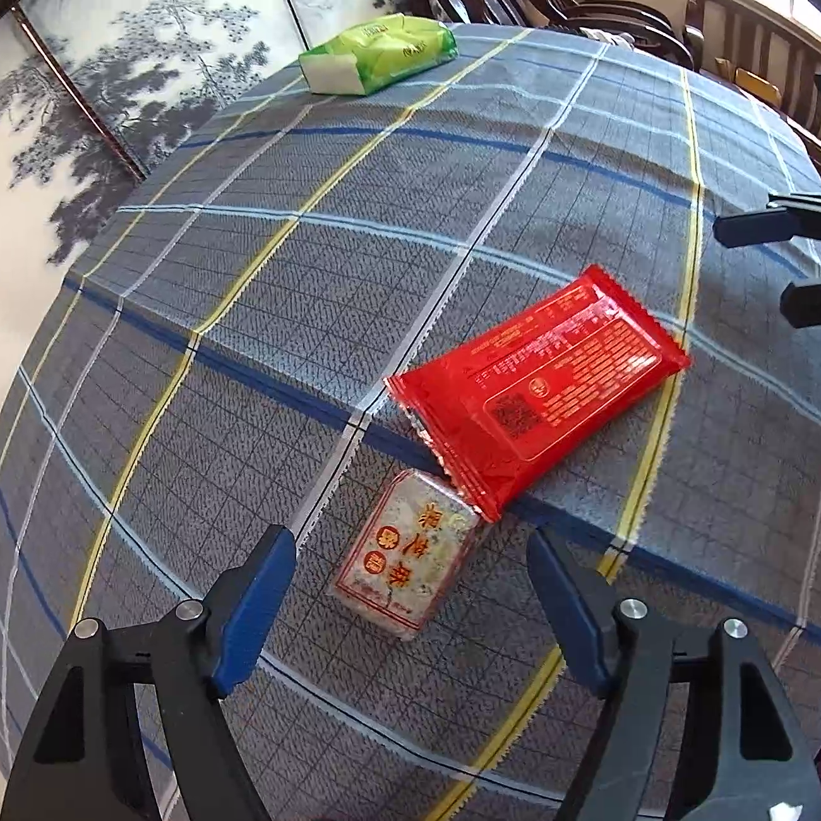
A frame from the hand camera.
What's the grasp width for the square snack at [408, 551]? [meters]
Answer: 0.032 m.
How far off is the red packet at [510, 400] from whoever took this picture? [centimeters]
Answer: 12.6 cm.
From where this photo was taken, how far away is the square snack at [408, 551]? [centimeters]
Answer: 11.3 cm.
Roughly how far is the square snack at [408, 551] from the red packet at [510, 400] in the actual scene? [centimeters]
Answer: 5.9 cm.
